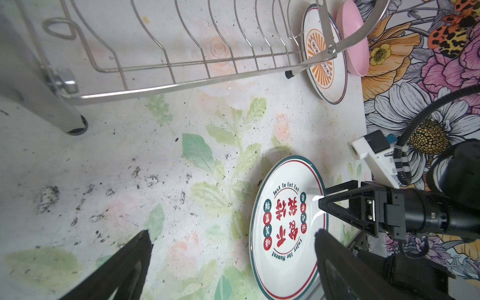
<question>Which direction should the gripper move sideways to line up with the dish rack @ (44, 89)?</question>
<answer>left</answer>
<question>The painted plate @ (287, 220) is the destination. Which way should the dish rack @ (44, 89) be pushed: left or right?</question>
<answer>right</answer>
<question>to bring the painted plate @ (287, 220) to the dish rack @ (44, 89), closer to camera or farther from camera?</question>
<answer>closer</answer>
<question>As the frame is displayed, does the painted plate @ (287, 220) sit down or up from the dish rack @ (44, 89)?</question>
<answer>down</answer>
